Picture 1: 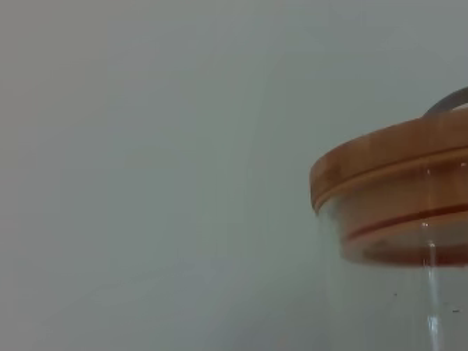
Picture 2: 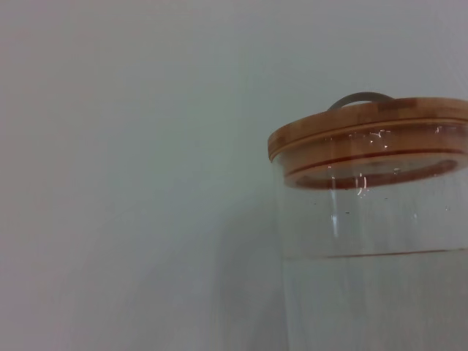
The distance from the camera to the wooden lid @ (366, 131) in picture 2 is 26.9 cm.
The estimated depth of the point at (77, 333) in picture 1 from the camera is 41.2 cm.
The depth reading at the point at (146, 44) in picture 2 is 46.1 cm.
